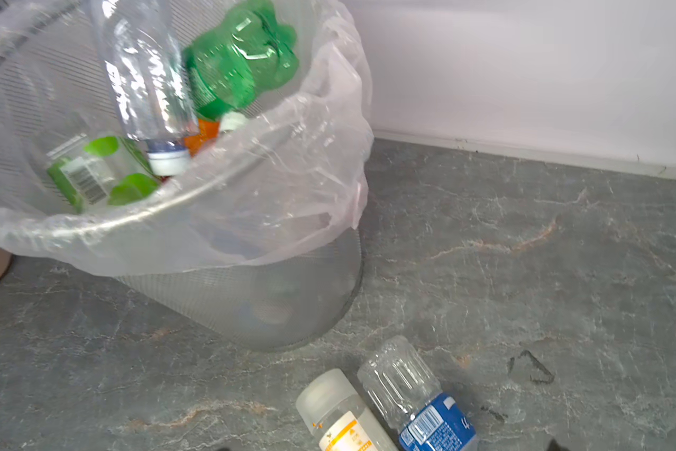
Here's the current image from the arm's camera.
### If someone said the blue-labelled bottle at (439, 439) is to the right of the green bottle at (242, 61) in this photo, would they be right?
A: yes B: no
A

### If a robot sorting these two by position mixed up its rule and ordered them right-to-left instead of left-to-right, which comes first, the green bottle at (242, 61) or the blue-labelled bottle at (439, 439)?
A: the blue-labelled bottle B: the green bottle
A

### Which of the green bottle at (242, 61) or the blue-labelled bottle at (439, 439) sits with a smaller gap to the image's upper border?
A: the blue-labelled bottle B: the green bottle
B

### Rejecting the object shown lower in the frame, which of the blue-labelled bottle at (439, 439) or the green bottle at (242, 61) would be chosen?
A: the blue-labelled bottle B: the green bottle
B

